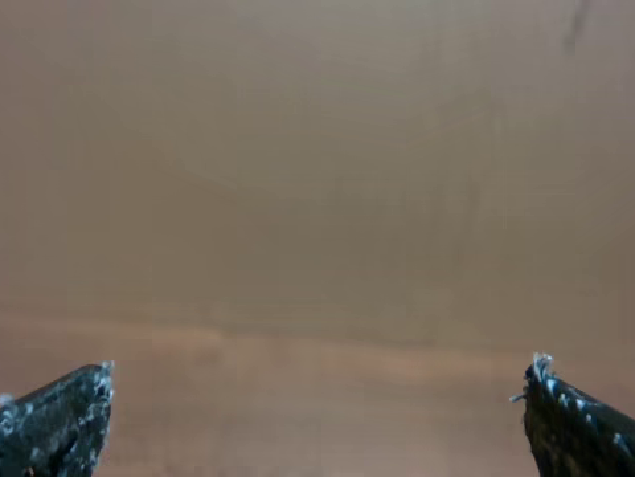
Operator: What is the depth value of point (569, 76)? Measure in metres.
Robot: Its depth is about 0.584 m.
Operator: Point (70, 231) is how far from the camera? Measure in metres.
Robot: 0.640 m.
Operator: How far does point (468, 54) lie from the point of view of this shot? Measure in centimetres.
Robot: 56.7 cm from the camera.
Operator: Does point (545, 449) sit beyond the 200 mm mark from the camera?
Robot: no
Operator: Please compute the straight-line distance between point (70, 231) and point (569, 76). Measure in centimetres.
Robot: 74.8 cm or so.
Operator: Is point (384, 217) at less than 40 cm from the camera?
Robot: no
